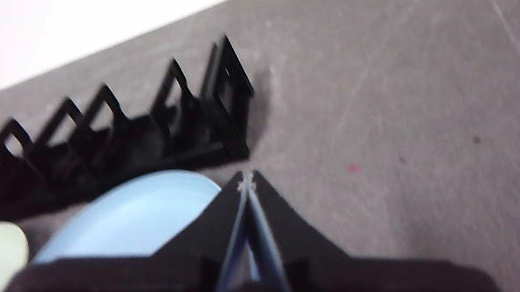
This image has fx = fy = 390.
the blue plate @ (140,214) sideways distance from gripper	0.099 m left
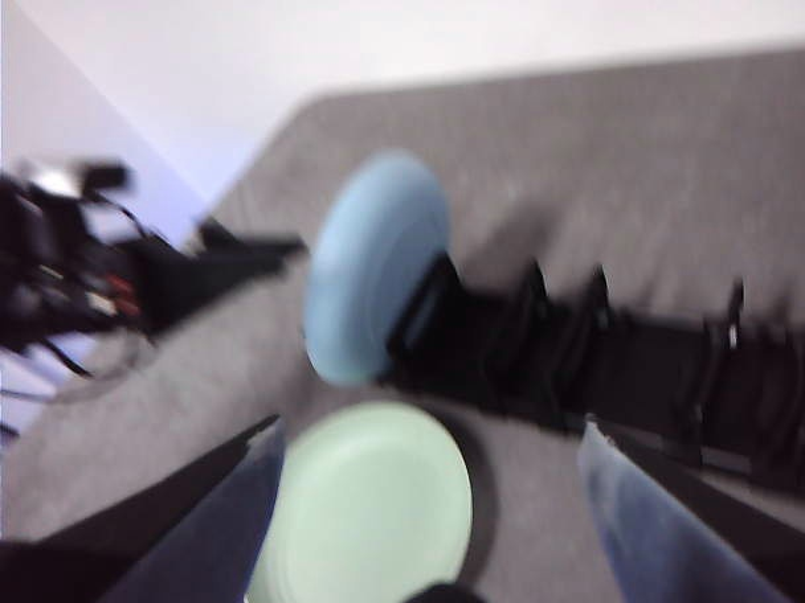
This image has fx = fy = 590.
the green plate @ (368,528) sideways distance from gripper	0.052 m left
